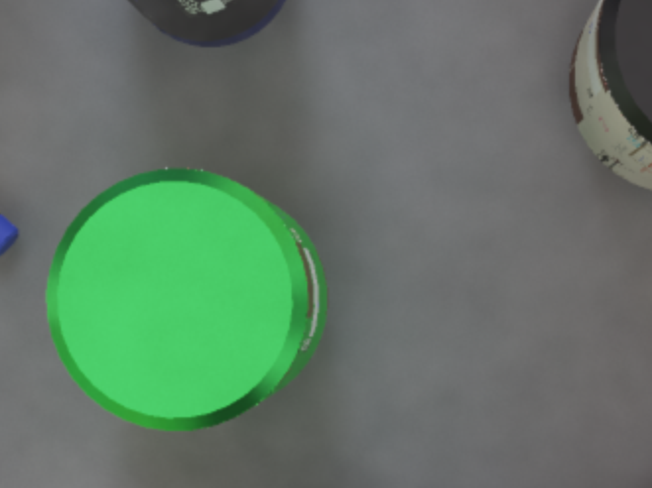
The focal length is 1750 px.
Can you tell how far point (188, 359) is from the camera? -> 19.2 inches.
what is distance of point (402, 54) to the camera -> 23.5 inches.
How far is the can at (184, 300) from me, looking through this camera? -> 19.2 inches.
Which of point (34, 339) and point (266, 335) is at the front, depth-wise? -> Point (266, 335).
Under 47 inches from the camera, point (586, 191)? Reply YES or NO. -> YES.
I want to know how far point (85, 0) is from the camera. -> 23.7 inches.
